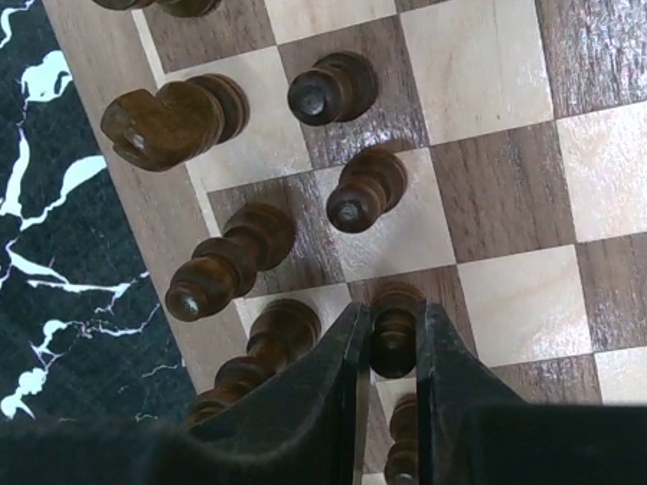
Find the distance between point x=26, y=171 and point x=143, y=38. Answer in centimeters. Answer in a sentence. distance from point x=26, y=171 to point x=143, y=38 is roughly 7.7 cm
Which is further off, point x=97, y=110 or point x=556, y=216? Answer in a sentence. In this photo, of point x=97, y=110 and point x=556, y=216, the more distant one is point x=97, y=110.
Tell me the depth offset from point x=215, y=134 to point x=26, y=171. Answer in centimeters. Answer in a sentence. The front-to-back separation from point x=215, y=134 back to point x=26, y=171 is 6.9 cm.
